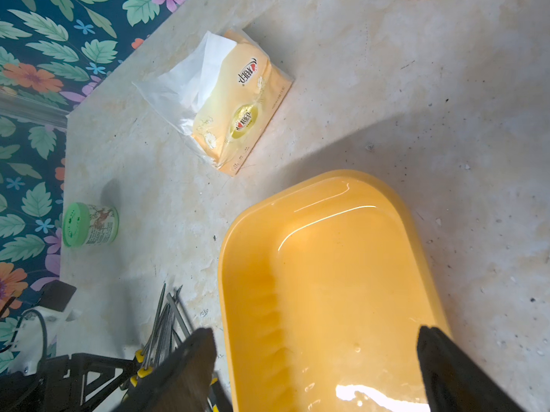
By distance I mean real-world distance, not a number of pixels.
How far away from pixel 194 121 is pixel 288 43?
0.135 m

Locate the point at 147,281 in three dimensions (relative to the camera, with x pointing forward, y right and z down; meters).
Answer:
(0.417, -0.187, 0.105)

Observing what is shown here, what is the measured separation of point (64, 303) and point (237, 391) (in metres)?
0.257

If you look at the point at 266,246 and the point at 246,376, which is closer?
the point at 246,376

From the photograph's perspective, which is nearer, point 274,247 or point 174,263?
point 274,247

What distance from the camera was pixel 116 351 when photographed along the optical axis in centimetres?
45.2

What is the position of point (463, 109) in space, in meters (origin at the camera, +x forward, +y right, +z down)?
(0.178, 0.145, -0.069)

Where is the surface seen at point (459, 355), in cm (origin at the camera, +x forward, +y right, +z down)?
(7.0, 5.4, 4.1)

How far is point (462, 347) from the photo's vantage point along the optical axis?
168 mm

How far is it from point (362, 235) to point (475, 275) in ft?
0.277

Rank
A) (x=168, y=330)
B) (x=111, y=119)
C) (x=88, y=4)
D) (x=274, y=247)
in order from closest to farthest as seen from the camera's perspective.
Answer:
(x=274, y=247) < (x=168, y=330) < (x=88, y=4) < (x=111, y=119)

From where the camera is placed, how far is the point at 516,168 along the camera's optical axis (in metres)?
0.156

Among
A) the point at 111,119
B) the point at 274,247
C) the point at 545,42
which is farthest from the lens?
the point at 111,119

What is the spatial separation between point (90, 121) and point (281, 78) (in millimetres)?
565

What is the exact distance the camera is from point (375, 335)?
0.665ft

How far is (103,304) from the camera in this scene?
493 millimetres

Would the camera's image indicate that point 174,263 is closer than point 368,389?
No

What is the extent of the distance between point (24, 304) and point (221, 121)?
67.2cm

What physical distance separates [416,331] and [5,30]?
2.493 ft

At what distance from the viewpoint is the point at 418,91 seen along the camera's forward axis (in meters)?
0.199

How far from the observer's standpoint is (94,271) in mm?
529

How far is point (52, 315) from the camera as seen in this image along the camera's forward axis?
1.101 ft

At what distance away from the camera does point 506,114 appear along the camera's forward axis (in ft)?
0.529
